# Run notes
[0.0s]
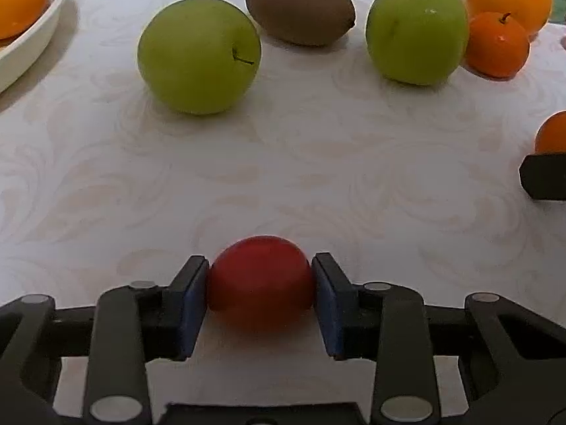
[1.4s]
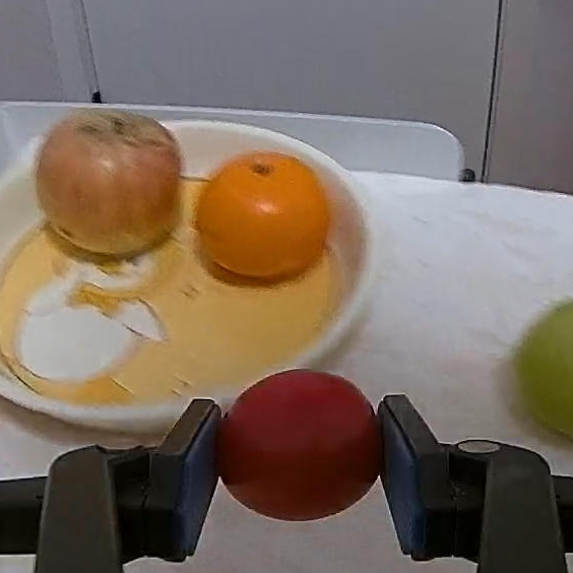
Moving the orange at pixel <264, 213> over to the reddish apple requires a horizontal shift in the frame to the left.
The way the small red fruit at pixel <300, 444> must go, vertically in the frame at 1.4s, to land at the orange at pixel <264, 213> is up.
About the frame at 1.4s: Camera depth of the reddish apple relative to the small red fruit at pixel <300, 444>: farther.
